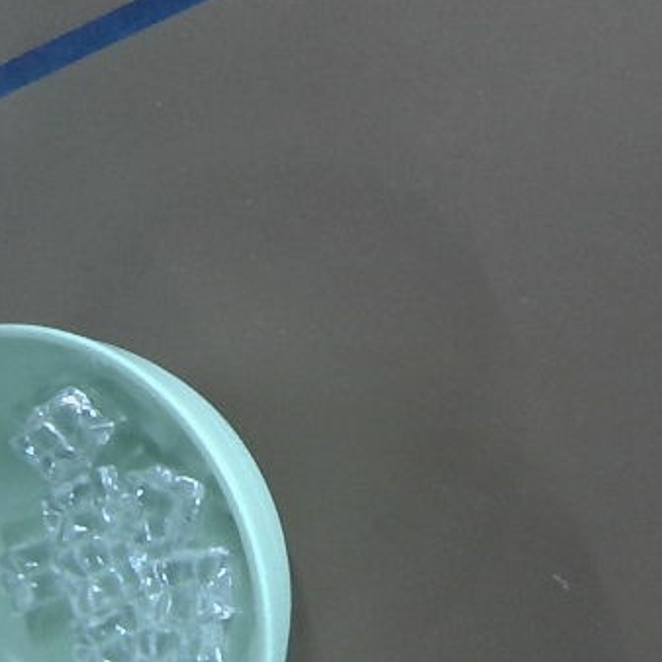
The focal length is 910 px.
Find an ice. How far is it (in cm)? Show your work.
Position in the image: (61, 435)
Endpoints: (35, 407), (92, 464)
Size in pixels = √((92 - 35)² + (464 - 407)²) = 81 px
Real size ≈ 2.3 cm
Distance from the camera = focal length × real size / size in pixels = 910 × 2.3 / 81 = 25.8 cm
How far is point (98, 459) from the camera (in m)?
0.26
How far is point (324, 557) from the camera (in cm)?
25.3
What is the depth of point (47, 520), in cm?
26.2
